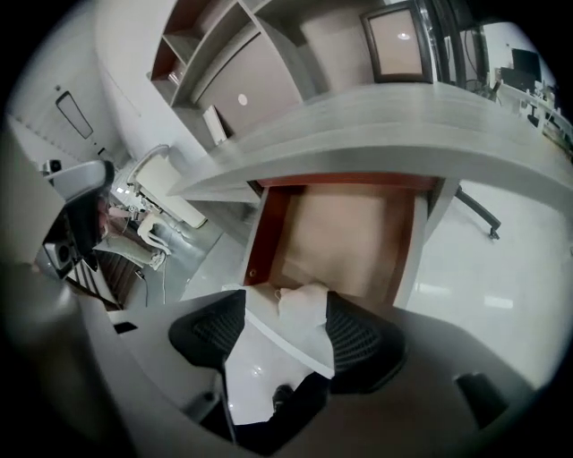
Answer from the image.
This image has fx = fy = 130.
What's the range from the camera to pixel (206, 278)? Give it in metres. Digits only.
0.820
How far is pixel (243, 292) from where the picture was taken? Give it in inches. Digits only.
3.5
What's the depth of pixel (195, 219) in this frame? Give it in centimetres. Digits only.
112.3
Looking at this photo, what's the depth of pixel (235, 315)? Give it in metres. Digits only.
0.073
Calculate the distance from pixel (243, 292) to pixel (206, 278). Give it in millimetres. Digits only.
959
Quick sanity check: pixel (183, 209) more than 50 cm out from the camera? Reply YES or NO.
YES
